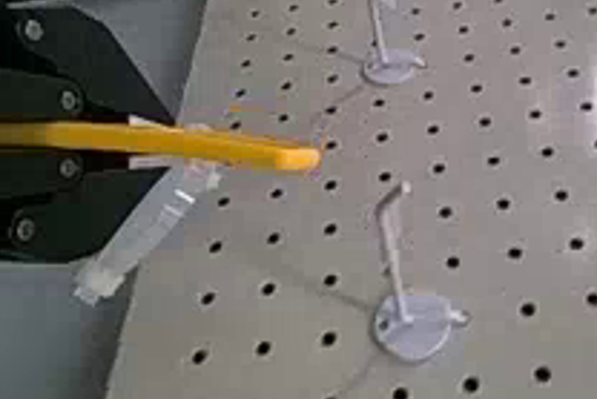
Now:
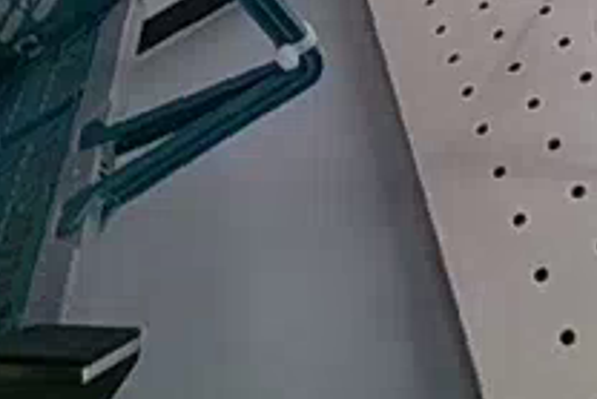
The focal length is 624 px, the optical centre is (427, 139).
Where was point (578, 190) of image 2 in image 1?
[269, 288]
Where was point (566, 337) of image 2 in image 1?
out of view
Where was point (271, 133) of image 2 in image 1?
hidden
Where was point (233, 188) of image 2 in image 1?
out of view
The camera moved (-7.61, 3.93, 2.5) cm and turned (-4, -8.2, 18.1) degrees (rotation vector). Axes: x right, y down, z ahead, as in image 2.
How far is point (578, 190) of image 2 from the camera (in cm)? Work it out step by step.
Same point in image 1: (269, 288)
Lens distortion: small
Corrected for the turn = (269, 288) rotated by (4, 8.2, -18.1) degrees = (407, 267)
Shift in x = 407 - 578 = -171 px
Pixels from centre = 407 - 427 = -20 px
Depth = (focal length * move right - pixels from centre * move ahead) / shift = (624 * (-7.61) - (-20) * 2.5) / (-171) = (-4748.64 - (-50)) / (-171) = -4698.64 / (-171) = 27.5 cm
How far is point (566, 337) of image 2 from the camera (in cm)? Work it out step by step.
Same point in image 1: out of view, so can't triangulate
Depth ≈ 24.4 cm
